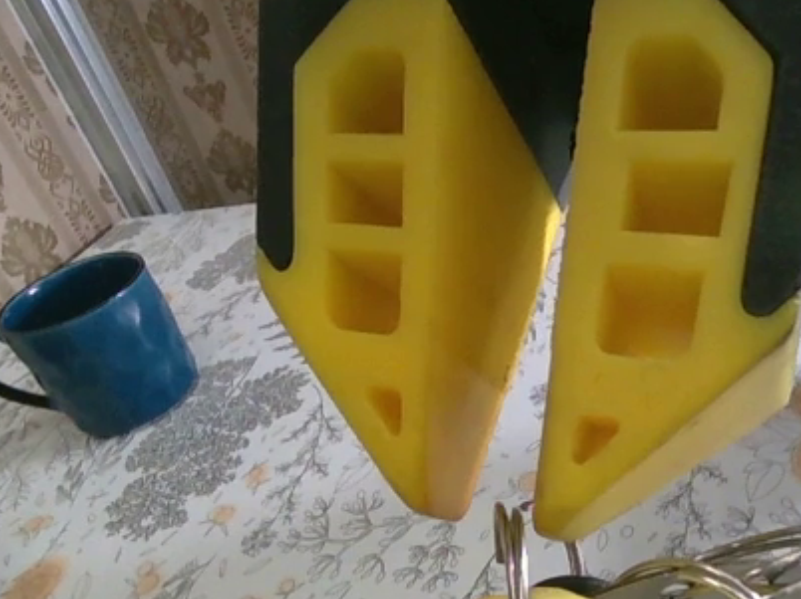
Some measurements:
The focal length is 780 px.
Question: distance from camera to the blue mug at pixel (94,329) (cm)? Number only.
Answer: 43.5

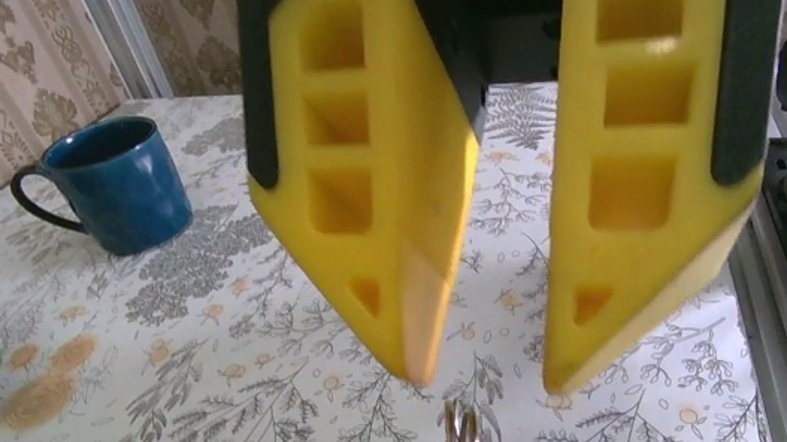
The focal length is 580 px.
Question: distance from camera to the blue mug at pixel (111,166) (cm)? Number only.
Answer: 43.0

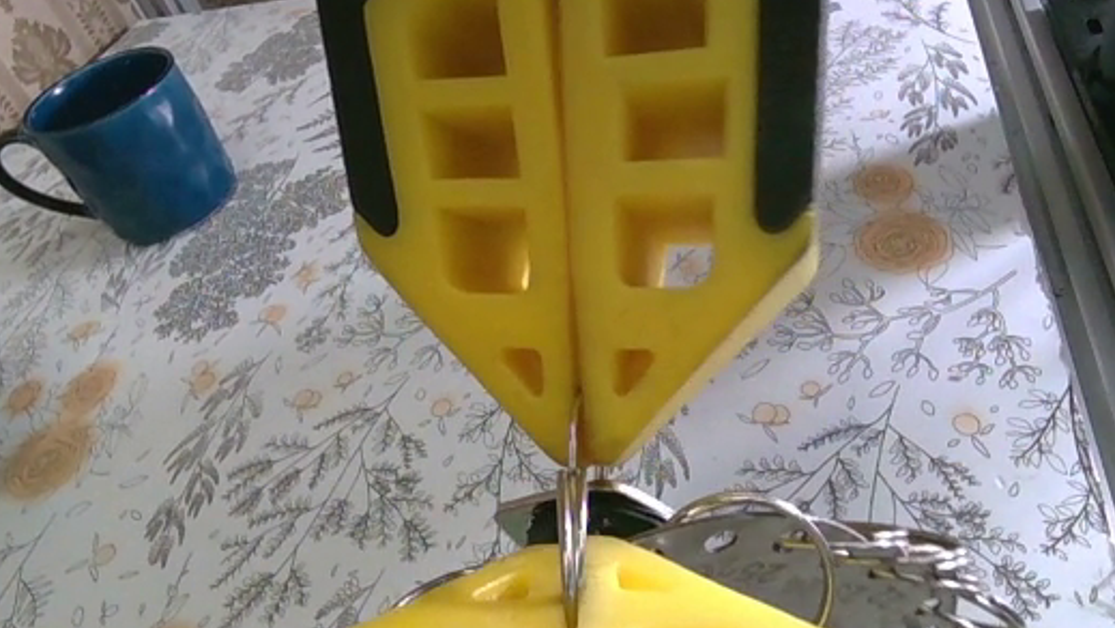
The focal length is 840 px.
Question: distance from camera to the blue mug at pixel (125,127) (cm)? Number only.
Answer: 44.5

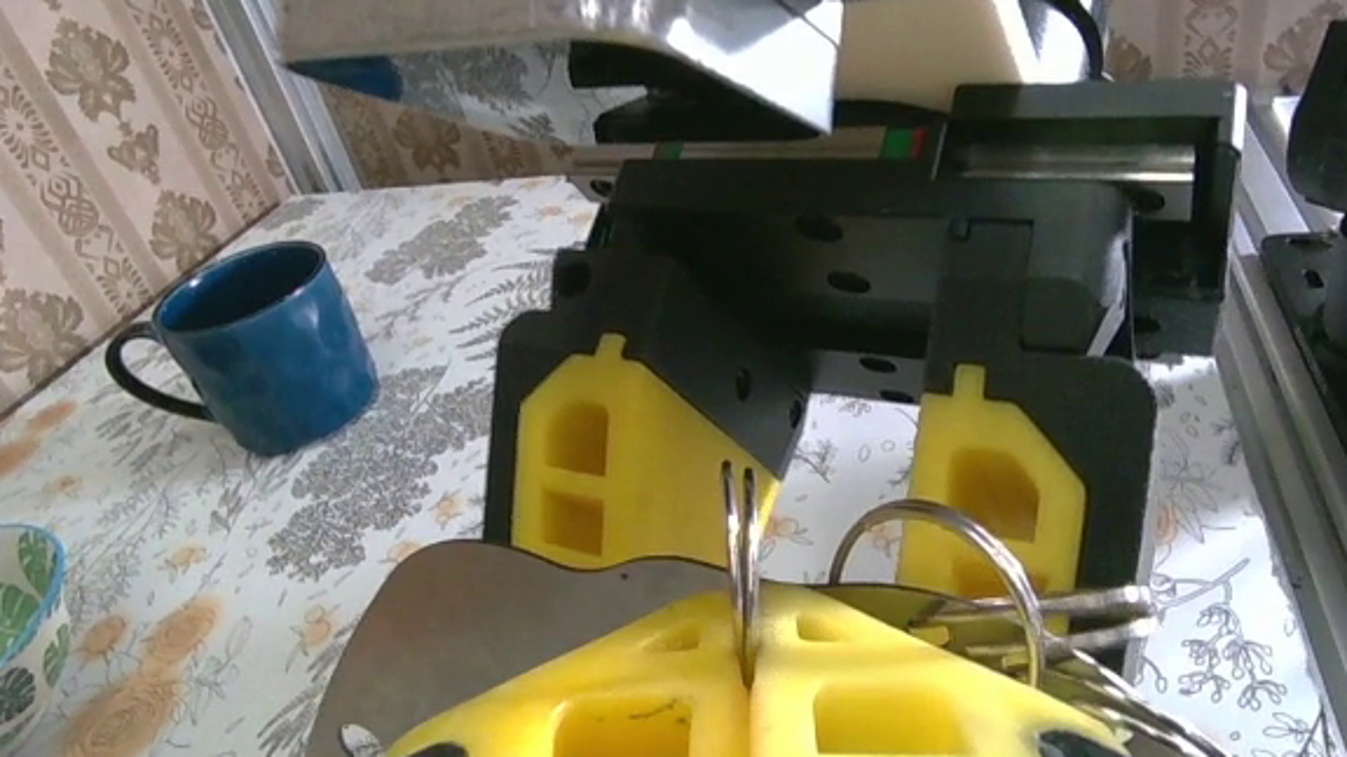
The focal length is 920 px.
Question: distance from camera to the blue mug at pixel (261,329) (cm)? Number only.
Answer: 44.2

